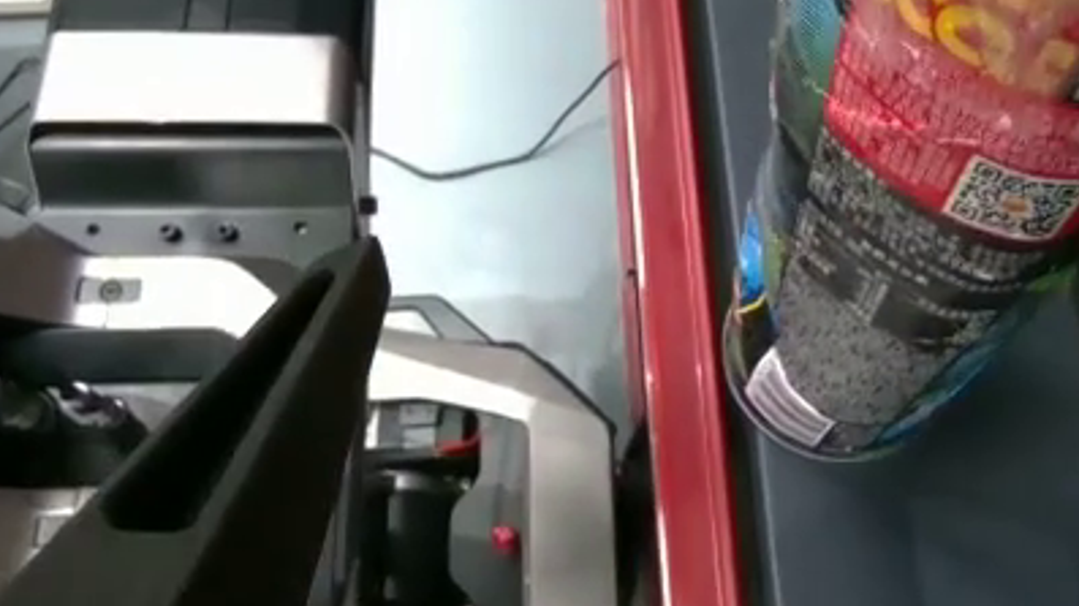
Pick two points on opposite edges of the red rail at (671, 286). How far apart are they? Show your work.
Physical size ≈ 2.5 cm
Endpoints: (640, 290), (711, 283)
Size in pixels = √((711 − 640)² + (290 − 283)²) = 71 px
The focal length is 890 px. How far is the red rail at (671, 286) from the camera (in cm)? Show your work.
Depth = focal length × physical size / size in pixels = 890 × 2.5 / 71 = 31.3 cm
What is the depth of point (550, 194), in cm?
129.5
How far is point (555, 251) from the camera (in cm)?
126.4
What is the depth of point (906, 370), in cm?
16.2
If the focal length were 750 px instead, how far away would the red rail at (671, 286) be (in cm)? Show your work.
Depth = focal length × physical size / size in pixels = 750 × 2.5 / 71 = 26.4 cm
